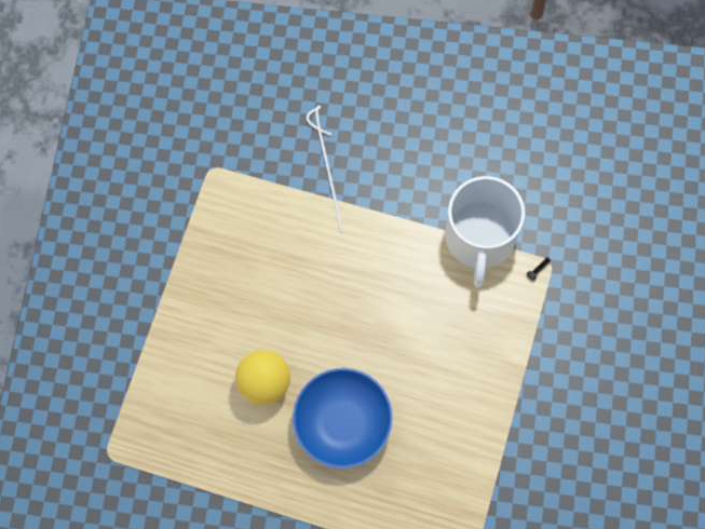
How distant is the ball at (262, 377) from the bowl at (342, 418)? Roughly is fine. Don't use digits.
twelve centimetres
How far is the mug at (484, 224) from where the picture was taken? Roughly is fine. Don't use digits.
one hundred thirty-seven centimetres
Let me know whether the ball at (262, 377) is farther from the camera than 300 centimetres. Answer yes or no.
no
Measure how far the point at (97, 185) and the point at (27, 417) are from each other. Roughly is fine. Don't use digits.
thirty-one centimetres
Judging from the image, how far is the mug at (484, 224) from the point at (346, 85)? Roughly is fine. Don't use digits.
twenty-seven centimetres
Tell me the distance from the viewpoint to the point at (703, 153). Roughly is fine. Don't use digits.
one hundred thirty-nine centimetres
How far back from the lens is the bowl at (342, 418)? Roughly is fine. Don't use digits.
one hundred thirty centimetres
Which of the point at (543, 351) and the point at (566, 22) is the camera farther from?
the point at (566, 22)
